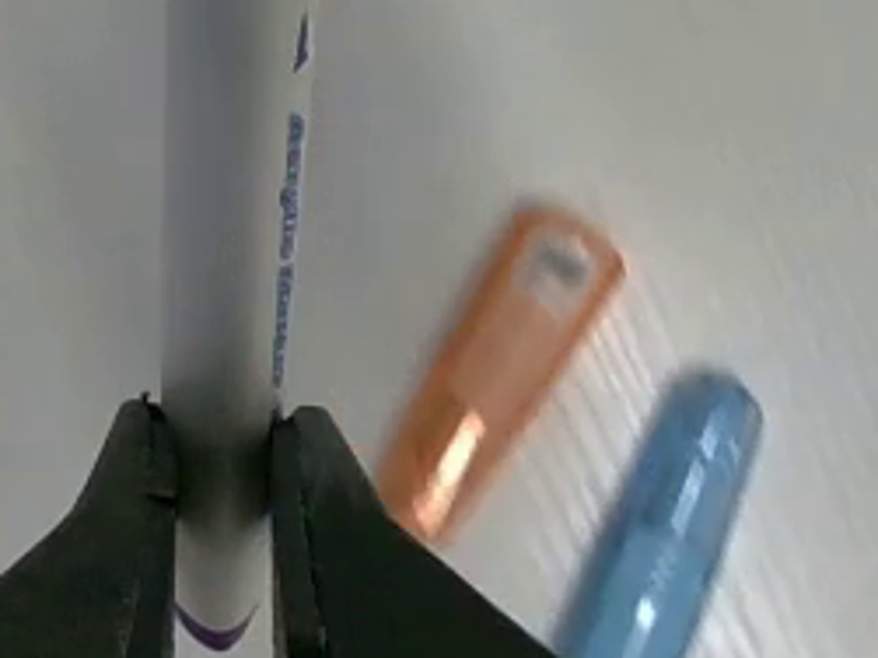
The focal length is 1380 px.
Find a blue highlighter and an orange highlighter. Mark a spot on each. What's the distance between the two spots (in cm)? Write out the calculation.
Blue highlighter: at (645, 579), depth ≈ 30.9 cm
Orange highlighter: at (554, 271), depth ≈ 31.0 cm
Difference in the image plane ≈ 7.2 cm
Depth difference = 31.0 - 30.9 = 0.1 cm
Total distance = √(difference in the image plane² + depth difference²) = √(7.2² + 0.1²) = 7.2 cm
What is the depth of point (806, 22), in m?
0.31
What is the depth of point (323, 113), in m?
0.33
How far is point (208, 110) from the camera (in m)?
0.12
